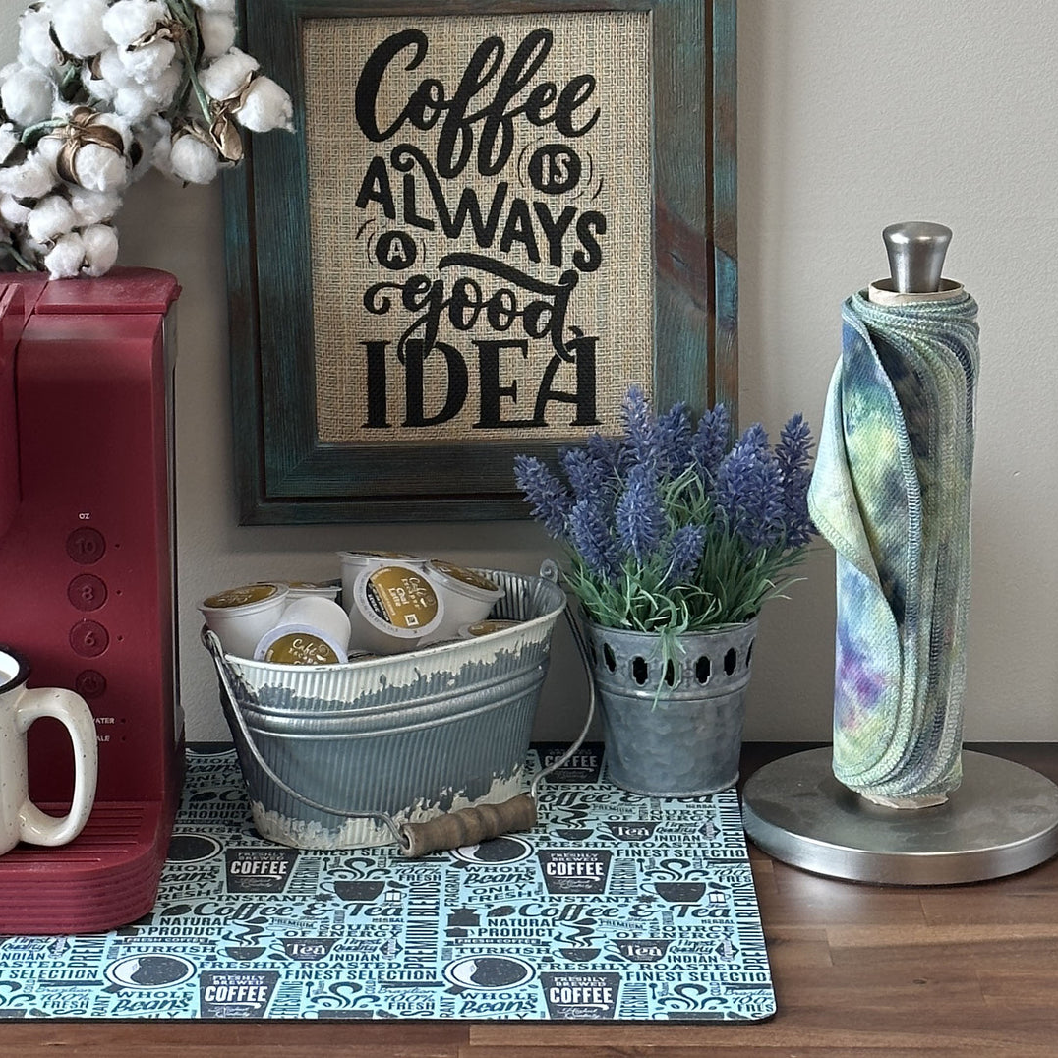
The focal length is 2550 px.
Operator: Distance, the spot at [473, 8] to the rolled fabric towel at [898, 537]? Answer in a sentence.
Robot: The direct distance between the spot at [473, 8] and the rolled fabric towel at [898, 537] works out to 0.34 m.
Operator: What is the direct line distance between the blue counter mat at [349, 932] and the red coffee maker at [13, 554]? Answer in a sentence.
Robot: The blue counter mat at [349, 932] and the red coffee maker at [13, 554] sit about 0.24 m from each other.
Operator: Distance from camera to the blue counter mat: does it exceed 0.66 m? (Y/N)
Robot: Y
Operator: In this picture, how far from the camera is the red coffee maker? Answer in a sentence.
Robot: The camera sees the red coffee maker at a depth of 1.20 m.
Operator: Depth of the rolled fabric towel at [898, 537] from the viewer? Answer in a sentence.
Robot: The estimated depth of the rolled fabric towel at [898, 537] from the camera is 1.19 m.
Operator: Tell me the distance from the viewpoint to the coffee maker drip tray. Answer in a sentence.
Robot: The distance between the lens and the coffee maker drip tray is 1.16 m.
